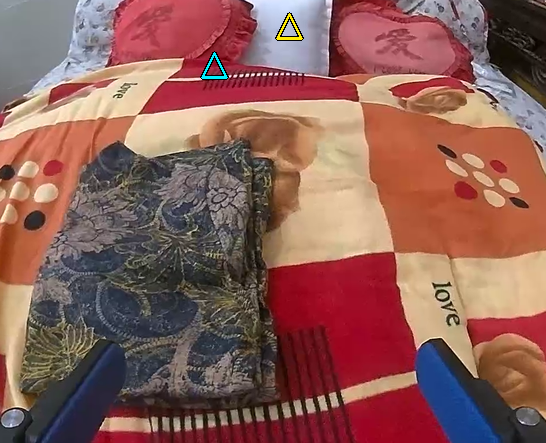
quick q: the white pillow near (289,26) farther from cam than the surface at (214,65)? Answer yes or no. Yes.
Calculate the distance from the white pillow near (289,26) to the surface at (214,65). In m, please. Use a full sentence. The actual distance between the white pillow near (289,26) and the surface at (214,65) is close to 0.313 meters.
